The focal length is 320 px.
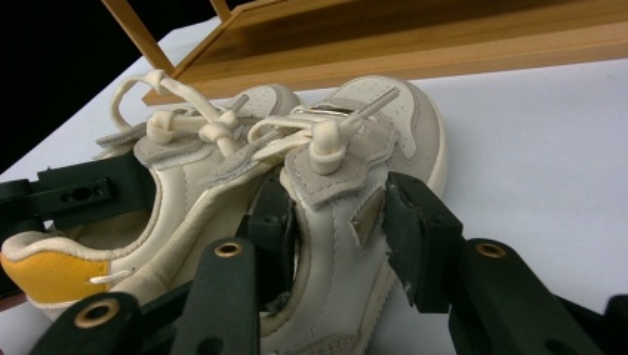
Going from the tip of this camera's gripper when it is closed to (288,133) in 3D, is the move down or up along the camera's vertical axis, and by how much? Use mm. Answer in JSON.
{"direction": "up", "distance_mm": 24}

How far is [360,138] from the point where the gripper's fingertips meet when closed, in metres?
0.02

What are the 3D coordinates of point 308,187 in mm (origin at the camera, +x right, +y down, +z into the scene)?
(-1, 3, 87)

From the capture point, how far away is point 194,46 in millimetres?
445

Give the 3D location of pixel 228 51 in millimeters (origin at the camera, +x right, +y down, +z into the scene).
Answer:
(-98, -146, 371)

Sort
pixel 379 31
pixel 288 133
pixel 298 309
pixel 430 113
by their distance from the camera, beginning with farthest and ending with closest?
pixel 379 31 > pixel 430 113 > pixel 288 133 > pixel 298 309

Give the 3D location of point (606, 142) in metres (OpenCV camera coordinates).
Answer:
(0.129, -0.015, 0.140)

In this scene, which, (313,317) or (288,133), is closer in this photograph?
(313,317)

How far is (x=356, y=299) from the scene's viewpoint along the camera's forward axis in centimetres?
9.1

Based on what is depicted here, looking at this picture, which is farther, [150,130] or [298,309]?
[150,130]

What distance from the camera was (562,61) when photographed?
0.588 feet

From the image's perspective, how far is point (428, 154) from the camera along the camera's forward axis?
13.1 centimetres

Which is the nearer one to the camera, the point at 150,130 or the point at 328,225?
the point at 328,225

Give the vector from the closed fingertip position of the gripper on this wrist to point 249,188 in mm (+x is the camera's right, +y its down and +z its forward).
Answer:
(-33, -2, 9)

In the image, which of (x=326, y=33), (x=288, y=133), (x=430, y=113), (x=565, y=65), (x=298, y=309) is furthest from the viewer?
(x=326, y=33)

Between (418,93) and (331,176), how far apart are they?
93mm

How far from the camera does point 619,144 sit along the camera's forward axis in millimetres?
138

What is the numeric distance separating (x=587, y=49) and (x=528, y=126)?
0.06m

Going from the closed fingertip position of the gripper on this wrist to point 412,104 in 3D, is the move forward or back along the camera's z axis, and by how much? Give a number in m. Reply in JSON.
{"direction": "forward", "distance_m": 0.037}

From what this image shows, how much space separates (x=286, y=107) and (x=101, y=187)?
9.6 centimetres

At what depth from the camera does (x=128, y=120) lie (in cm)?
35.3

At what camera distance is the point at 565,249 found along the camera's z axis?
118mm

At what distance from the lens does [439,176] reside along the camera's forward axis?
128 mm

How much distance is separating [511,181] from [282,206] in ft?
0.38

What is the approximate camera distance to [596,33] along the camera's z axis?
0.570 ft

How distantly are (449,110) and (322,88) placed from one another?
10.3 centimetres

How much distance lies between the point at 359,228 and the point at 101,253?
86 mm
